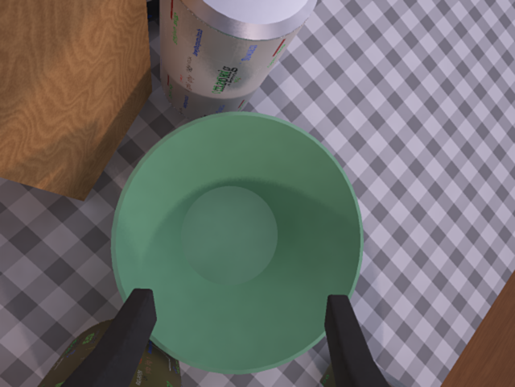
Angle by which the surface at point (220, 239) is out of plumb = 90 degrees
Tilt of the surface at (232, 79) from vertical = 0 degrees
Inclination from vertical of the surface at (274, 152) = 33 degrees
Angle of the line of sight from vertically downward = 17 degrees
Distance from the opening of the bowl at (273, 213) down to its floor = 54 millimetres
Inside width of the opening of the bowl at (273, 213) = 139 millimetres
